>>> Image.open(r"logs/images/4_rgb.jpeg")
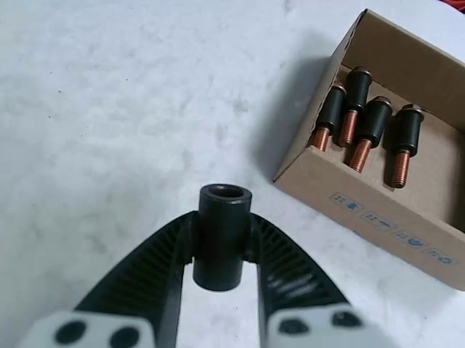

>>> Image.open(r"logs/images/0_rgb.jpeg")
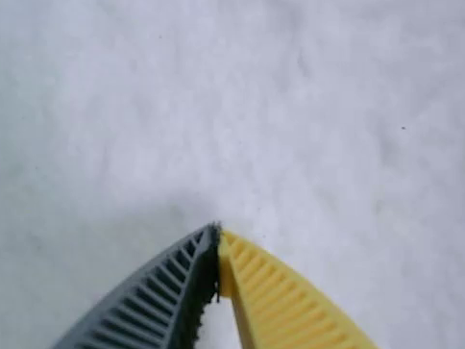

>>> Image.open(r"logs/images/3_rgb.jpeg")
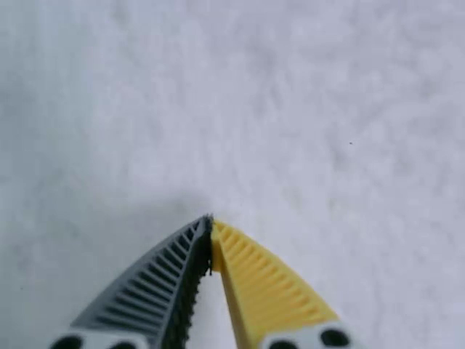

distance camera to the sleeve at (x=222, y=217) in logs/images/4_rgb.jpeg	11.9 cm
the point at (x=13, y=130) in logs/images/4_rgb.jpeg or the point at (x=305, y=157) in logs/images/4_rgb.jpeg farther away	The point at (x=13, y=130) in logs/images/4_rgb.jpeg
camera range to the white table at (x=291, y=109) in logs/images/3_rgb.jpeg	13.6 cm
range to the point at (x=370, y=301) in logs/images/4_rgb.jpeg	20.3 cm
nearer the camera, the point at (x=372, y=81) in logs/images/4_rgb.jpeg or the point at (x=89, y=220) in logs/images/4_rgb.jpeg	The point at (x=89, y=220) in logs/images/4_rgb.jpeg
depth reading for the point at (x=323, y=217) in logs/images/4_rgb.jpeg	22.2 cm
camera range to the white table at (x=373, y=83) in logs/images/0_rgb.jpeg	13.5 cm
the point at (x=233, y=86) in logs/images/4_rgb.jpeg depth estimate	25.9 cm
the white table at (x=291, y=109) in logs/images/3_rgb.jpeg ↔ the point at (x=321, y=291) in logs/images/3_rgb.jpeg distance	7.3 cm
